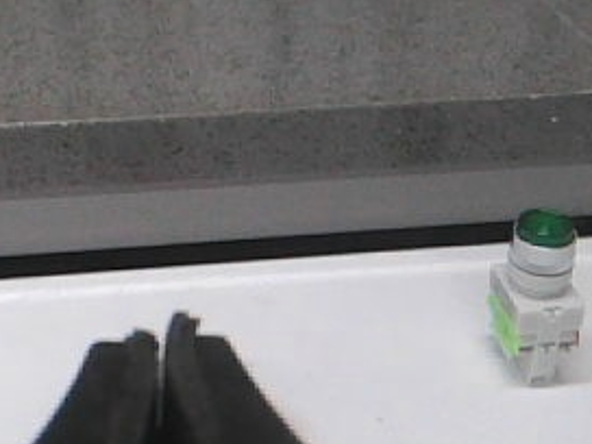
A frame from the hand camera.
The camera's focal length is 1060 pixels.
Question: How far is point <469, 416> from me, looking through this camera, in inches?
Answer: about 19.6 inches

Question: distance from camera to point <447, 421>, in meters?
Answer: about 0.494 meters

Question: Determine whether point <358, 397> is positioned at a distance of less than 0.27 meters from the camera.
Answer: no

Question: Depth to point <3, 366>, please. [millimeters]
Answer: about 502 millimeters

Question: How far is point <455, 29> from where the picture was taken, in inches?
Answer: about 24.6 inches

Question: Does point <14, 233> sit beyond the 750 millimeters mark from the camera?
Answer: no

